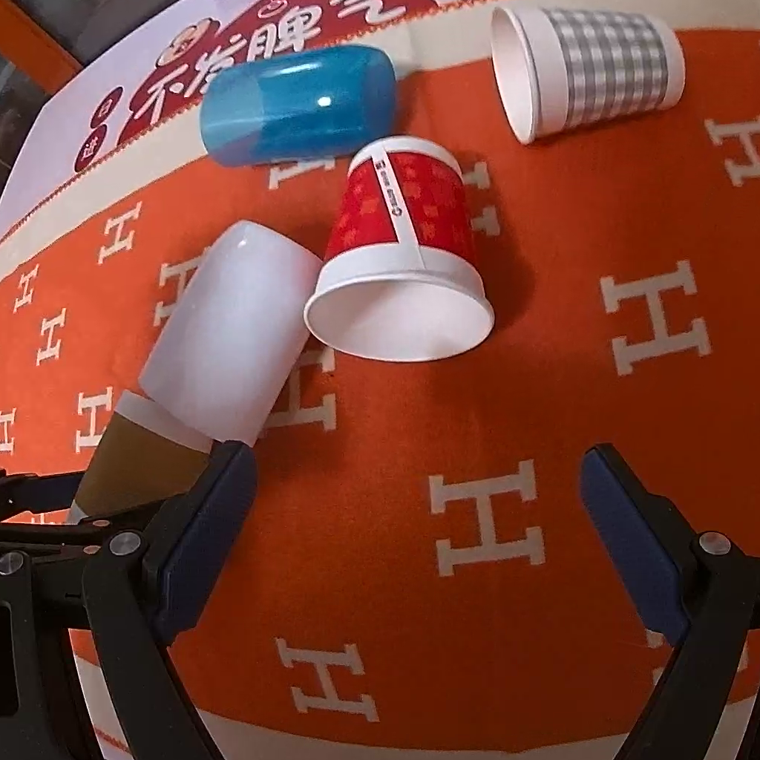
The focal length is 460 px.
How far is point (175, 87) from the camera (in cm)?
36.2
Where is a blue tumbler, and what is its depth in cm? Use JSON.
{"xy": [318, 104], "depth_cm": 21.7}
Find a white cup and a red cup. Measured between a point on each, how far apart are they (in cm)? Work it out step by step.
White cup: pixel (231, 341), depth ≈ 18.4 cm
Red cup: pixel (400, 191), depth ≈ 16.9 cm
Offset across the image ≈ 9.3 cm
Depth offset = 18.4 − 16.9 = 1.5 cm
Distance = √(offset across the image² + depth offset²) = √(9.3² + 1.5²) = 9.4 cm
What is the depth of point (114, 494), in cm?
16.8
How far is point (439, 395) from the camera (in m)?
0.204
